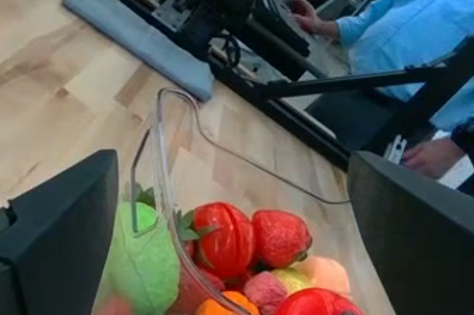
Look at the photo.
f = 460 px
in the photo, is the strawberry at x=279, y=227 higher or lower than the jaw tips lower
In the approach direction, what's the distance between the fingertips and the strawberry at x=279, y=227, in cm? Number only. 16.7
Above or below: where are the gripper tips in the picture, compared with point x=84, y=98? below
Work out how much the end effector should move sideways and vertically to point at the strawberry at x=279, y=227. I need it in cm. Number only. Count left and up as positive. -4.9, -14.1
